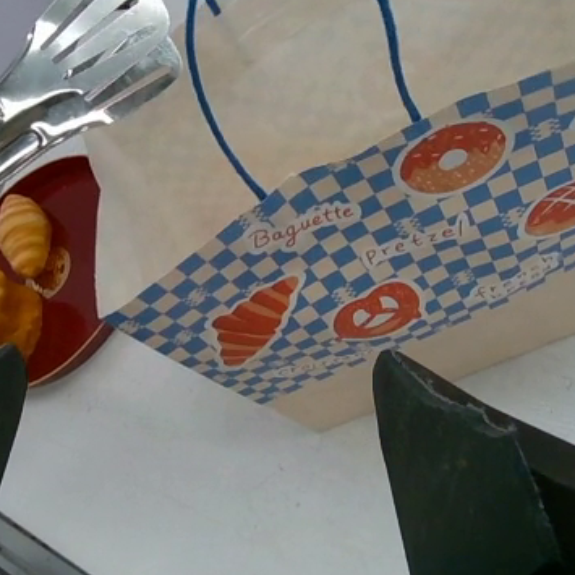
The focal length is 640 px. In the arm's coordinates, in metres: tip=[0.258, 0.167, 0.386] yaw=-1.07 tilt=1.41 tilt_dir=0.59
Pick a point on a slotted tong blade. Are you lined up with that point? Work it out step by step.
Slotted tong blade: at (99, 55)
Going straight down, the gripper lands at: (483, 542)
Error right in the image ≈ -0.075 m
Error up in the image ≈ 0.174 m
Image right, in the arm's axes = (cos(yaw), sin(yaw)) = (cos(-1.07), sin(-1.07)) = (0.480, -0.877)
Image up, in the arm's axes = (-sin(yaw), cos(yaw)) = (0.877, 0.480)
Move = error right × image right + error up × image up = -0.075 × (0.480, -0.877) + 0.174 × (0.877, 0.480) = (0.117, 0.149) m
New position = tip + move = (0.258, 0.167) + (0.117, 0.149) = (0.375, 0.316) m
Length of the move = √(0.117² + 0.149²) = 0.189 m
Lined up (within 0.02 m)? 0.189 ≥ 0.02, so no
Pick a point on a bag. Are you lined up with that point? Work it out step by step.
Bag: at (480, 230)
Going straight down, the gripper lands at: (483, 542)
Error right in the image ≈ 0.054 m
Error up in the image ≈ 0.124 m
Image right, in the arm's axes = (cos(yaw), sin(yaw)) = (cos(-1.07), sin(-1.07)) = (0.480, -0.877)
Image up, in the arm's axes = (-sin(yaw), cos(yaw)) = (0.877, 0.480)
Move = error right × image right + error up × image up = 0.054 × (0.480, -0.877) + 0.124 × (0.877, 0.480) = (0.135, 0.012) m
New position = tip + move = (0.258, 0.167) + (0.135, 0.012) = (0.393, 0.179) m
Length of the move = √(0.135² + 0.012²) = 0.136 m
Lined up (within 0.02 m)? 0.136 ≥ 0.02, so no
